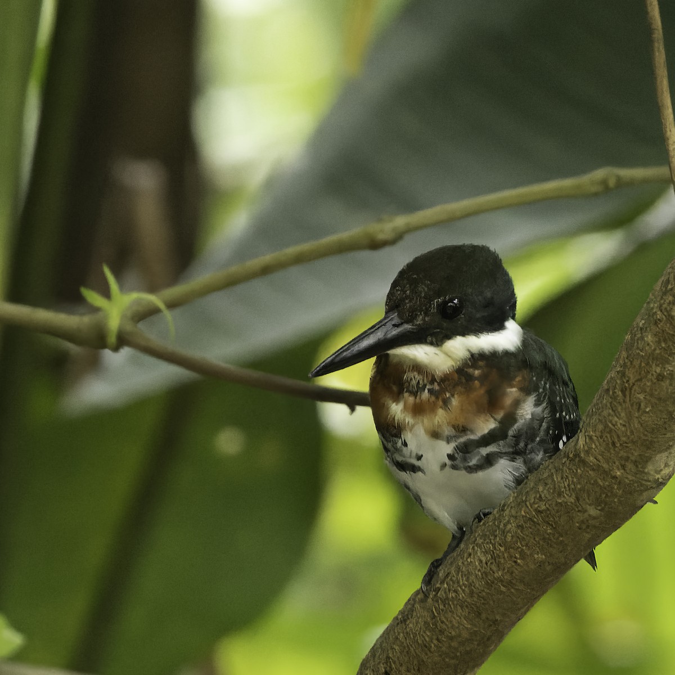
The distance between the lens and the green kingfisher is 0.46 meters.
In this image, the depth of pixel 131,475 is roughly 0.62 meters.
Measured point to point, the green kingfisher seen at 461,387 and pixel 505,430 are 0.02 meters apart.
The range from the camera to pixel 561,84 is 0.55 meters.
